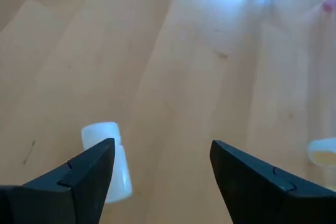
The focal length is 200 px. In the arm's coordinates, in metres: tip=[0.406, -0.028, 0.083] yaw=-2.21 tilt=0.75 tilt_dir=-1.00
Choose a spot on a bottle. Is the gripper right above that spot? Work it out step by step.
Bottle: pixel (120, 177)
Going straight down, the gripper lands at: (127, 164)
Gap right in the picture ≈ -0.008 m
Gap up in the picture ≈ -0.012 m
Picture right, in the arm's axes = (cos(yaw), sin(yaw)) = (cos(-2.21), sin(-2.21)) = (-0.597, -0.803)
Picture up, in the arm's axes = (-sin(yaw), cos(yaw)) = (0.803, -0.597)
Move = gap right · picture right + gap up · picture up = -0.008 · (-0.597, -0.803) + (-0.012) · (0.803, -0.597) = (-0.005, 0.014) m
Target = tip + move = (0.406, -0.028) + (-0.005, 0.014) = (0.401, -0.014) m
Distance to move = √((-0.005)² + 0.014²) = 0.015 m
Lined up (within 0.02 m)? 0.015 < 0.02, so yes
